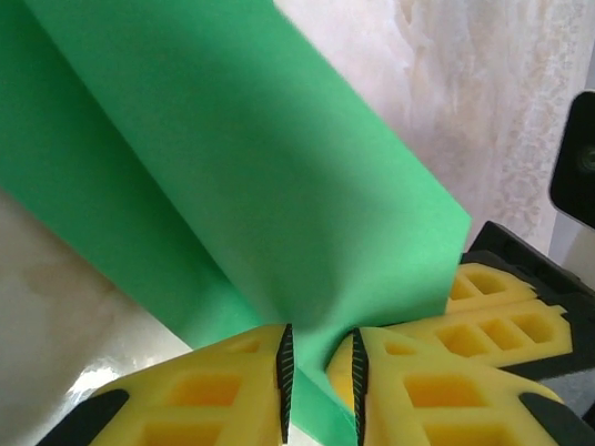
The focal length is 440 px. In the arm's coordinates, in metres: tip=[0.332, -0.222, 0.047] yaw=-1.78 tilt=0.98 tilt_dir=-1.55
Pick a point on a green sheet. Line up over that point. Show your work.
Green sheet: pixel (220, 144)
Going straight down, the gripper lands at: (232, 307)
Offset right in the image: about -0.015 m
Offset up in the image: about 0.045 m
Image right, in the arm's axes = (cos(yaw), sin(yaw)) = (cos(-1.78), sin(-1.78)) = (-0.208, -0.978)
Image up, in the arm's axes = (-sin(yaw), cos(yaw)) = (0.978, -0.208)
Move = offset right * image right + offset up * image up = -0.015 * (-0.208, -0.978) + 0.045 * (0.978, -0.208) = (0.047, 0.005) m
New position = tip + move = (0.332, -0.222) + (0.047, 0.005) = (0.379, -0.217) m
Length of the move = sqrt(0.047^2 + 0.005^2) = 0.047 m
Lined up already (within 0.02 m)? 0.047 >= 0.02, so no
